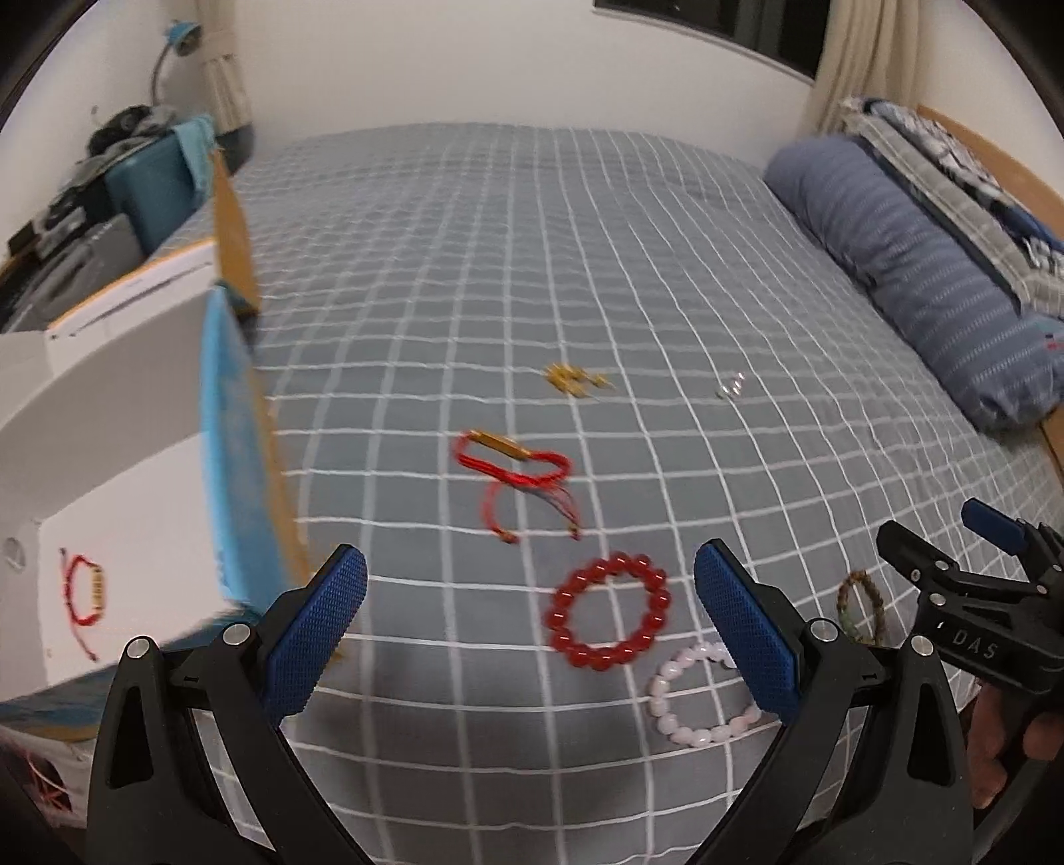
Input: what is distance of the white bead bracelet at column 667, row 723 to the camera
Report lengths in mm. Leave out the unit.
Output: 168
